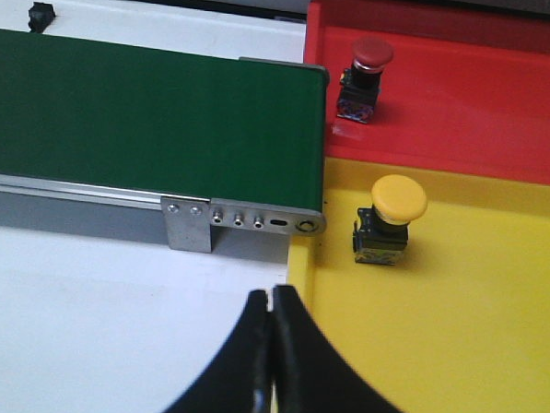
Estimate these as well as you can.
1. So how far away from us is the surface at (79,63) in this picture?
around 14.6 inches
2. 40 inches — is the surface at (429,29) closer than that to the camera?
yes
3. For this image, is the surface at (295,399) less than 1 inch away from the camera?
no
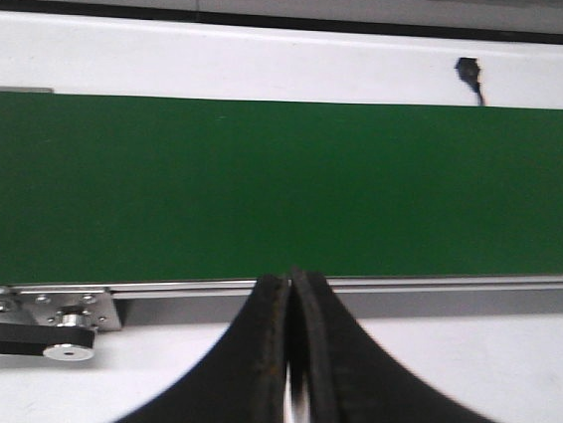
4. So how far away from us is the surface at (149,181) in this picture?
around 12.7 inches
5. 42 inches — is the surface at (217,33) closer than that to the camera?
yes
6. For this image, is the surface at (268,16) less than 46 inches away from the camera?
yes
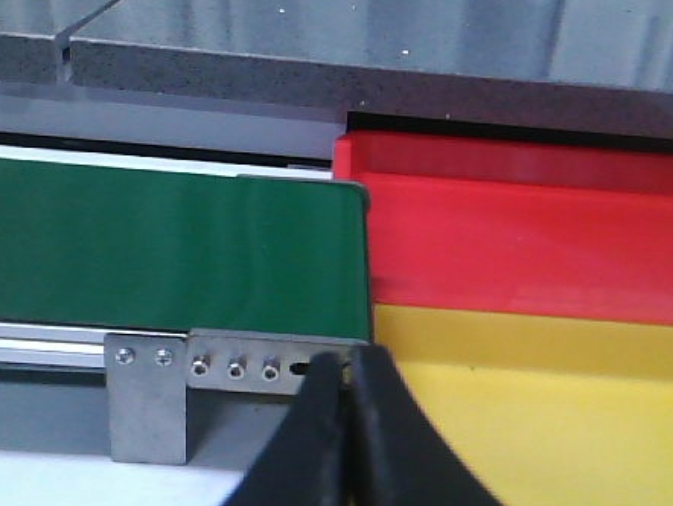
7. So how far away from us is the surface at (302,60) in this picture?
around 22.6 inches
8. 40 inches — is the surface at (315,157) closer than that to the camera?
yes
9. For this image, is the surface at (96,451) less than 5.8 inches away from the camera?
no
